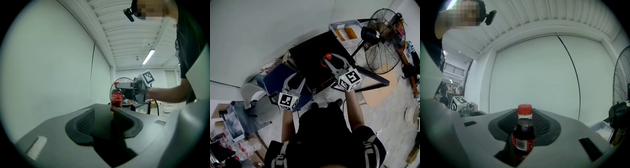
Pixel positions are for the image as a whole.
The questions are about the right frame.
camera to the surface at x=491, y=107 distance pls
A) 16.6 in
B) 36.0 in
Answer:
B)
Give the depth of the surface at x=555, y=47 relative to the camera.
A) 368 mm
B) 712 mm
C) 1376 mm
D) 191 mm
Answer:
B)
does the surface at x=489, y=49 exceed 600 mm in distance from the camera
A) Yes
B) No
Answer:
A)
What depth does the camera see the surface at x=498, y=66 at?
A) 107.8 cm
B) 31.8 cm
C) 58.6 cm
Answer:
A)
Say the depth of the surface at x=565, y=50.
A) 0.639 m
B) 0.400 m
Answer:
A)
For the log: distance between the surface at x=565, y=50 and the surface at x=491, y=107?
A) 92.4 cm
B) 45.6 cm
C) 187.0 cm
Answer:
C)
